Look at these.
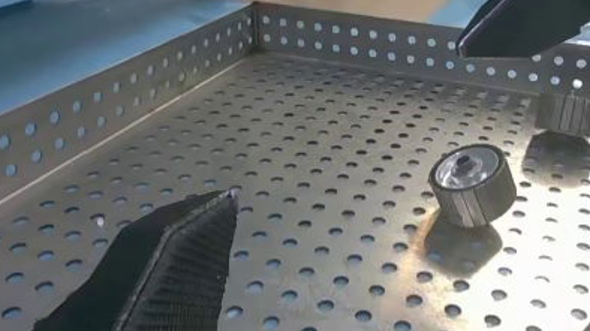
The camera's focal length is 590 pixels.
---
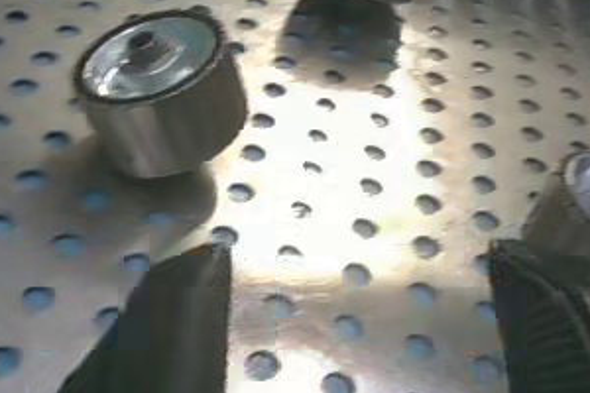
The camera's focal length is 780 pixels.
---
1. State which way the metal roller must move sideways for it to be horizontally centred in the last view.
Right
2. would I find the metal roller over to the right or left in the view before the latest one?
Right
